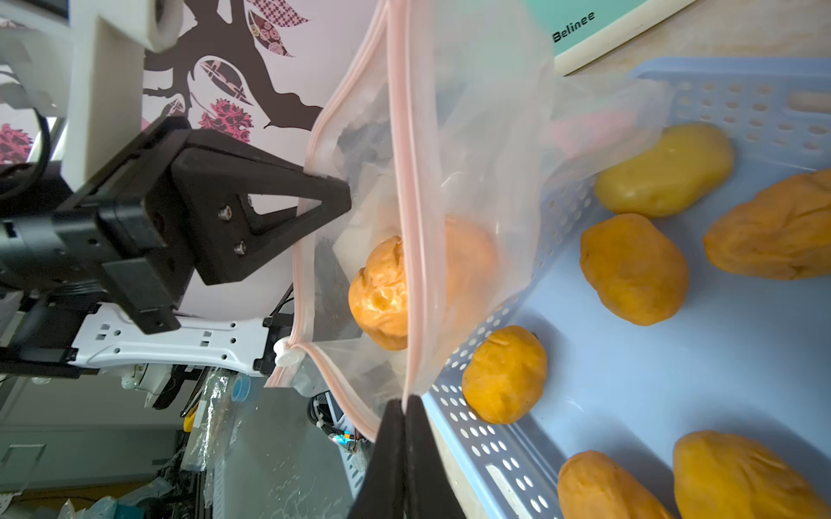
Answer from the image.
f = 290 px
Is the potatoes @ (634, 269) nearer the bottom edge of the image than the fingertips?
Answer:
Nope
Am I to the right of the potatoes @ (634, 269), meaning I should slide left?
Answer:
Nope
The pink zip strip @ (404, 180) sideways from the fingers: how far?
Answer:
Left: 0.1 centimeters
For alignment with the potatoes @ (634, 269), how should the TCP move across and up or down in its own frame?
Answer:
Right: 17.2 centimeters / down: 2.2 centimeters
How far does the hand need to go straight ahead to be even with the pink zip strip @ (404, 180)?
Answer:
2.5 centimeters
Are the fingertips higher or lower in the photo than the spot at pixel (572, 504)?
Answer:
Higher
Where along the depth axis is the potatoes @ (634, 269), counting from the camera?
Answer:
21.9 centimeters
